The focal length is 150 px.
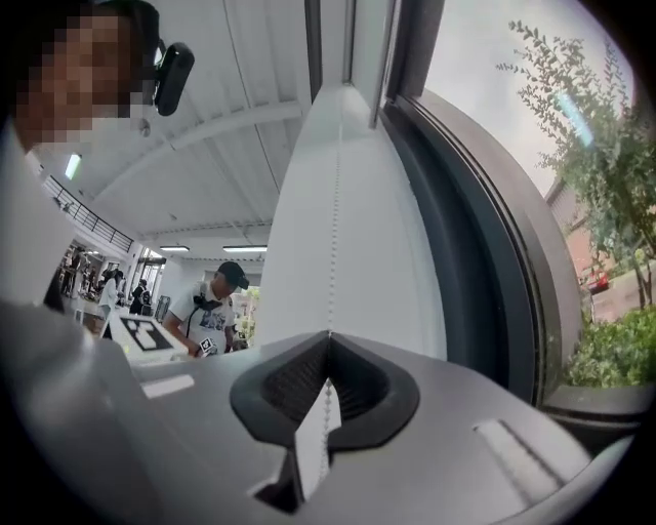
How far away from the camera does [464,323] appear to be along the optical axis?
0.127 m

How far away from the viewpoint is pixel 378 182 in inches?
9.23

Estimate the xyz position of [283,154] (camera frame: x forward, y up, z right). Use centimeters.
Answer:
(147.1, 116.9, -51.3)

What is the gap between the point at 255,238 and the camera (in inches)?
113.89

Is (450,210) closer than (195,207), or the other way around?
(450,210)

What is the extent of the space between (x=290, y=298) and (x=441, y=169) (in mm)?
297

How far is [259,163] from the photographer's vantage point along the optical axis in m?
1.558

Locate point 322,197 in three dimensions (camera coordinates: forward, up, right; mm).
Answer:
(228, 97, -12)

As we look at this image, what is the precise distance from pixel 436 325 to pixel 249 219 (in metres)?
3.025

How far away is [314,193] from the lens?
9.15 inches

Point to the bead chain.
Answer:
[335,226]

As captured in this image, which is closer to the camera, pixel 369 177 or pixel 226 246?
pixel 369 177

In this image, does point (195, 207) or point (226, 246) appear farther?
point (226, 246)

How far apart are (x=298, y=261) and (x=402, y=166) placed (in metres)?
0.261

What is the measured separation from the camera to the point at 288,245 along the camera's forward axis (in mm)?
198

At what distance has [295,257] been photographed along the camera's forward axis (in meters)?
0.191

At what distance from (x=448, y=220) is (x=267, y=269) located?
0.805 feet

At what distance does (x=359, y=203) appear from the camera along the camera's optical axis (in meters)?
0.217
